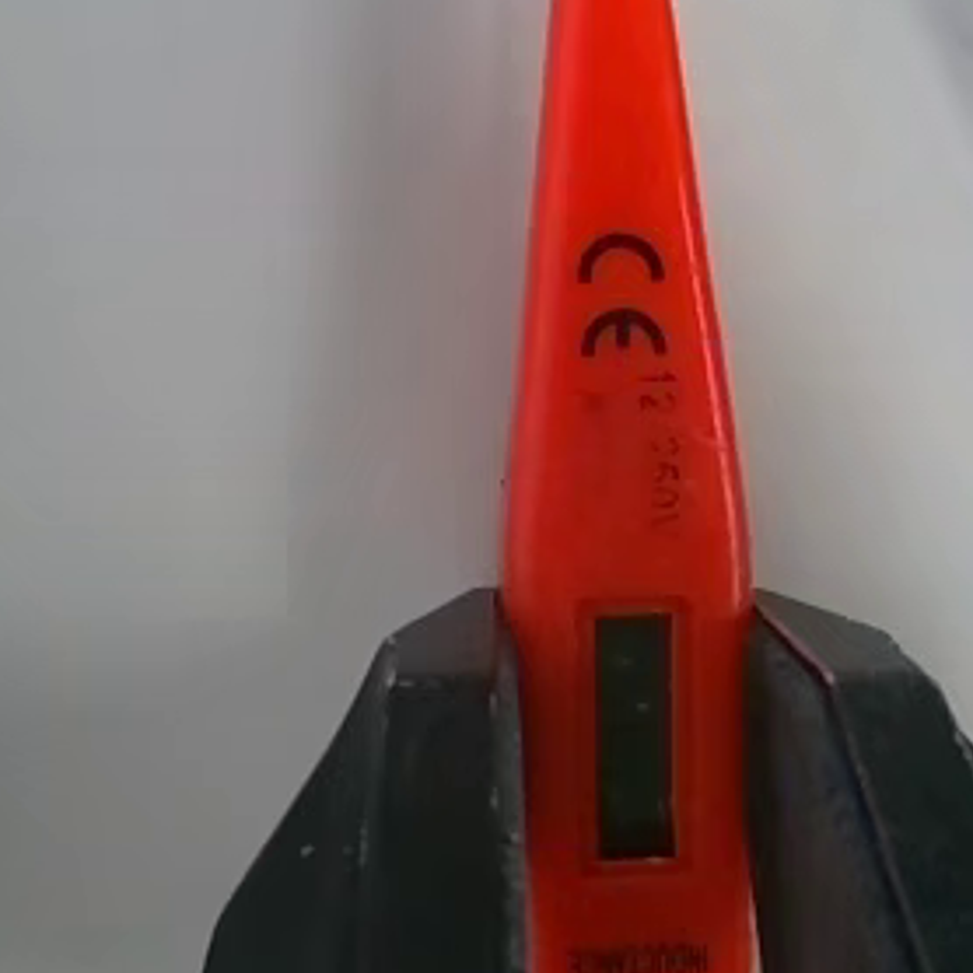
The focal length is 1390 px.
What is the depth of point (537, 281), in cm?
9.0
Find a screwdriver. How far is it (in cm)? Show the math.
Pixel: (624, 495)
Edges: (505, 532), (743, 532)
Size in the image = 743 − 505 = 238 px
Real size ≈ 1.5 cm
Depth = focal length × real size / size in the image = 1390 × 1.5 / 238 = 8.8 cm
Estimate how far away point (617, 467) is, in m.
0.089
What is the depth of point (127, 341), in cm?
9.8
